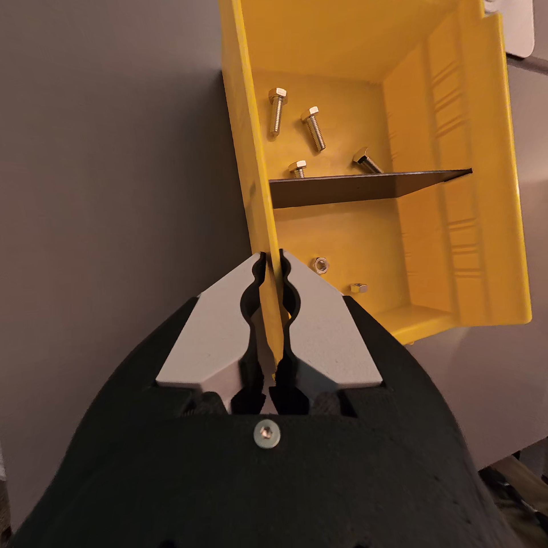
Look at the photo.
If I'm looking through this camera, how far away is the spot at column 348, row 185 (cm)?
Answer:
Around 18 cm.
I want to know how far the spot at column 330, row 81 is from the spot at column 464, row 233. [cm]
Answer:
Estimated: 20 cm.
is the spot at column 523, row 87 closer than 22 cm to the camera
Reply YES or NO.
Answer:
NO
